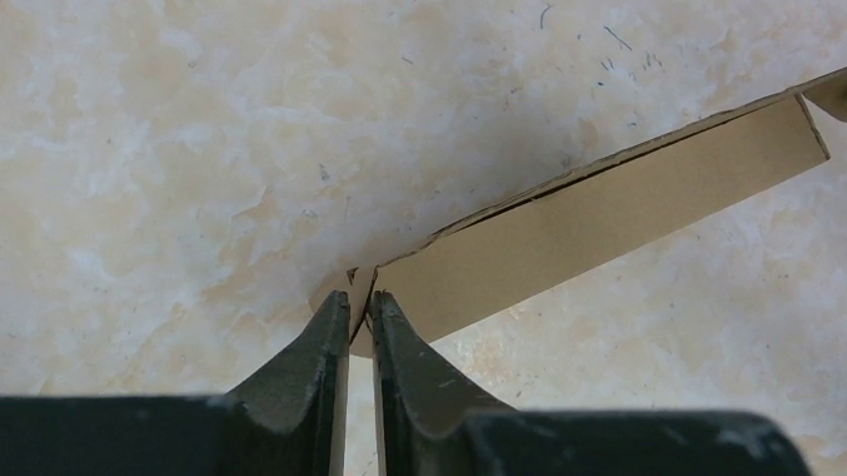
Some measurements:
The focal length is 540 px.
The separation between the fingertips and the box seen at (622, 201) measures 106 millimetres.
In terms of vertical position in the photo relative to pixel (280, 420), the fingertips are further up.
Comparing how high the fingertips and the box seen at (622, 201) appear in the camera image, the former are lower.
